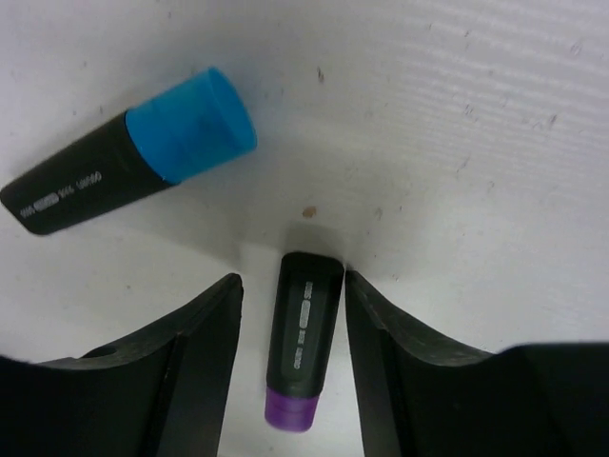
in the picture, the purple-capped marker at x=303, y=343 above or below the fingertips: Below.
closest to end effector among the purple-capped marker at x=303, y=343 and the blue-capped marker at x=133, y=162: The purple-capped marker.
